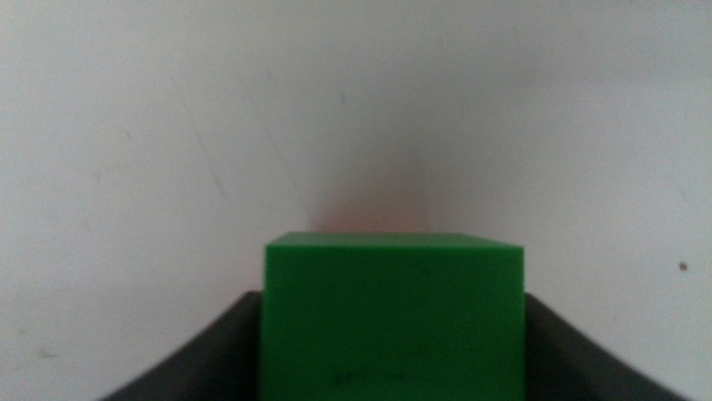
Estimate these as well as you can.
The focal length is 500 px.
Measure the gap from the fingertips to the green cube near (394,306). roughly 1.2 in
